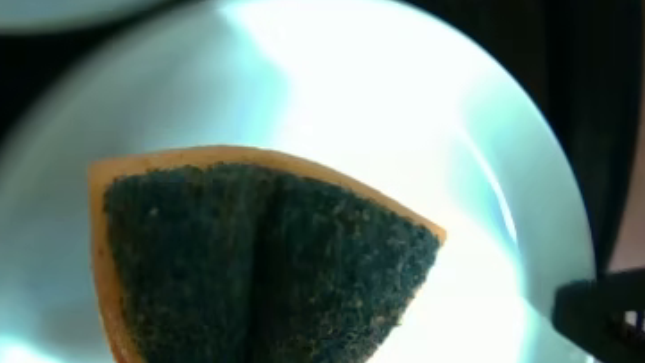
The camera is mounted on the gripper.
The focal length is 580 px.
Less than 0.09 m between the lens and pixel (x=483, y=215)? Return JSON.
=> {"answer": false}
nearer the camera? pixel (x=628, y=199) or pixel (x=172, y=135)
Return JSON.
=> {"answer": "pixel (x=172, y=135)"}
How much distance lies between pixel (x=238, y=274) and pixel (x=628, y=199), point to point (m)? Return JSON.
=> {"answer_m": 0.253}
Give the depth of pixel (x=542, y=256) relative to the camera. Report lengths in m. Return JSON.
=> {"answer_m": 0.219}
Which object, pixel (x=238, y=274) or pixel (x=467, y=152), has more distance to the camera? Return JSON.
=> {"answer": "pixel (x=467, y=152)"}
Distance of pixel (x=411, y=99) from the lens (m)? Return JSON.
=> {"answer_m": 0.183}
